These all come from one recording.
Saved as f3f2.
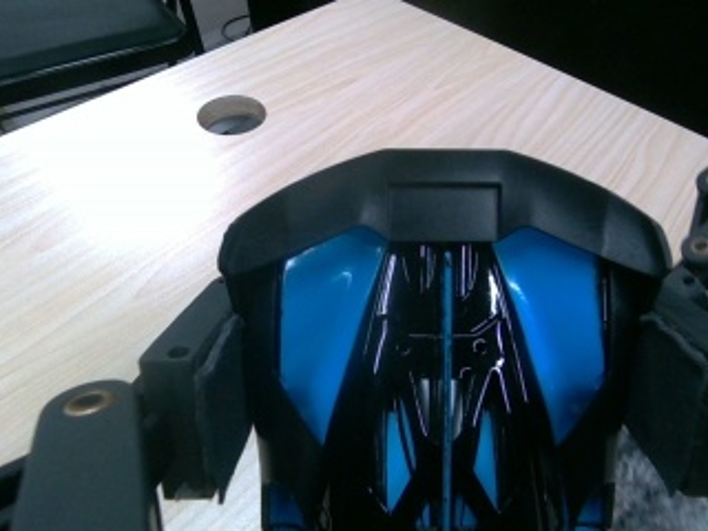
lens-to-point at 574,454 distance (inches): 3.0
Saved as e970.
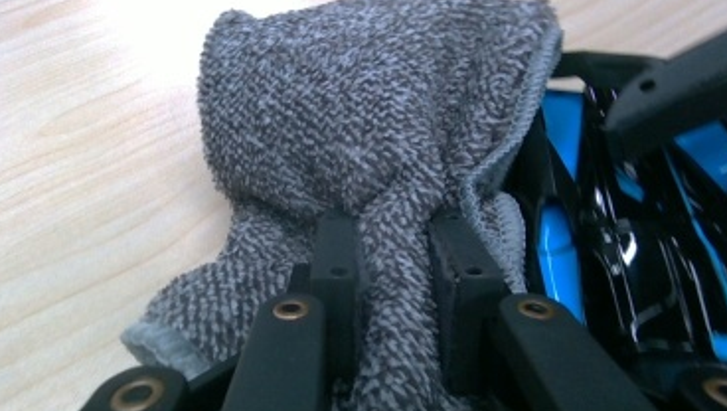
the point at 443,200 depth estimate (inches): 3.6
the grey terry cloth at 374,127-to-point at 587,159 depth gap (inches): 1.0
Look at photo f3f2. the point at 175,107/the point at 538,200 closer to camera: point at 538,200
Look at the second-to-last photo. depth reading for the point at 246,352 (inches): 3.3
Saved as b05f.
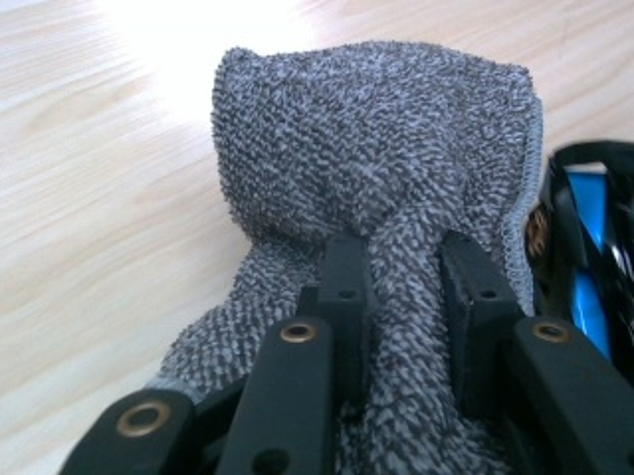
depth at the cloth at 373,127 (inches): 3.5
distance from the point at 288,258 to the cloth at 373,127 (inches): 1.4
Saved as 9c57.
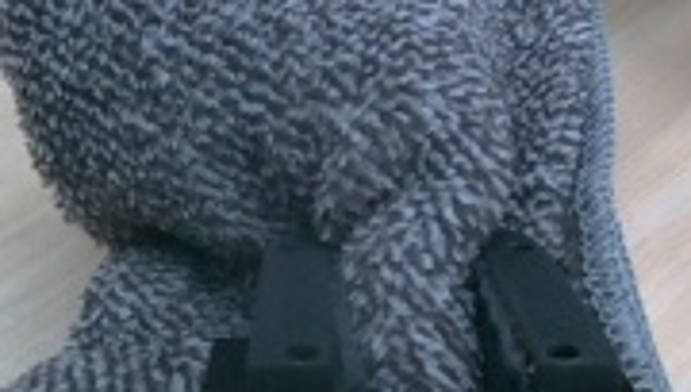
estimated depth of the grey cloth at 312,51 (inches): 3.3
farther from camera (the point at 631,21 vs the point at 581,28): point at 631,21
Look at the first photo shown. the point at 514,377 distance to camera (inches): 2.9
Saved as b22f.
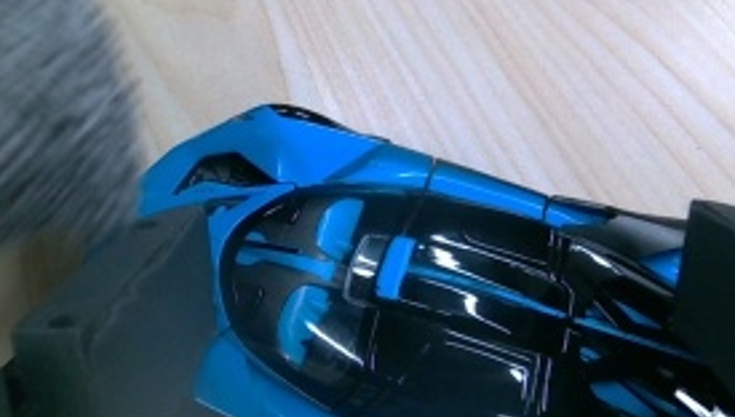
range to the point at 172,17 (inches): 6.9
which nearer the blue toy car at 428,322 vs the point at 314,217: blue toy car at 428,322
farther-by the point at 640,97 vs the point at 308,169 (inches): 1.7
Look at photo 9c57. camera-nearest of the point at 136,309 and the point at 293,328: point at 293,328
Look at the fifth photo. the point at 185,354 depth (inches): 3.2
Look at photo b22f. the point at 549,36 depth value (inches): 6.9
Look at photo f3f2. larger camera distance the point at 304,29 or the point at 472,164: point at 304,29
